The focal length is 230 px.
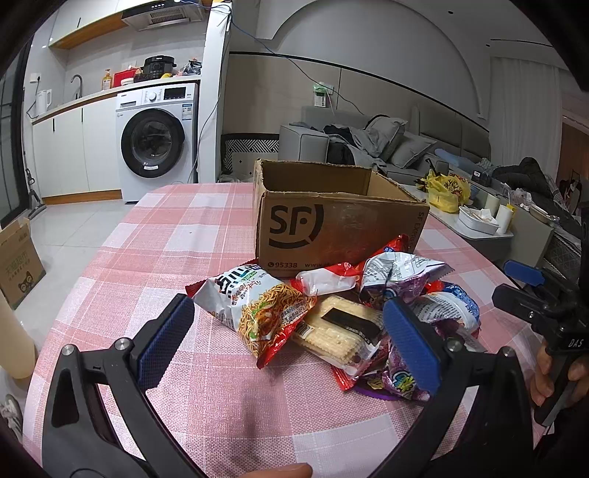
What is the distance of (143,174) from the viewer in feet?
5.240

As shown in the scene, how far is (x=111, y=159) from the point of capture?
5.379 feet

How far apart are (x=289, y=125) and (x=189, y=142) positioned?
105.7 centimetres

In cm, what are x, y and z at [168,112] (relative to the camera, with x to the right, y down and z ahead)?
(-98.5, -97.0, 145.8)

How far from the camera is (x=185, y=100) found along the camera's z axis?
147.1cm

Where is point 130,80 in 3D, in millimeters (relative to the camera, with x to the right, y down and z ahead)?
(-1428, -1363, 1300)

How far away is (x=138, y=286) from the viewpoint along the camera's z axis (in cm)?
25.4

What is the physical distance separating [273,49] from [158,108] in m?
1.326

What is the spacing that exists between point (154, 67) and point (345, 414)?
2360 millimetres

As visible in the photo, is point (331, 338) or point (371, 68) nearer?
point (331, 338)

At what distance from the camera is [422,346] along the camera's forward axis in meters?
0.068

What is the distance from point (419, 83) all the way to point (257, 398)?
3489 mm

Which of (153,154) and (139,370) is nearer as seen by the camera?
(139,370)

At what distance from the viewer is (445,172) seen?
2.061 m

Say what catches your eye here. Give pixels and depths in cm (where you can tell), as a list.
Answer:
- clear-wrapped cracker pack (341, 333)
- open brown cardboard box (331, 224): 27.8 cm
- pink checked tablecloth (155, 250): 33.1 cm
- purple wrapper (399, 381): 14.2 cm
- noodle packet (263, 311): 19.2 cm

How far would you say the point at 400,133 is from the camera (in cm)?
205.8

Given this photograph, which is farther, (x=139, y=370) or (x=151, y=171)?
(x=151, y=171)

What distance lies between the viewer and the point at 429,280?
184 mm
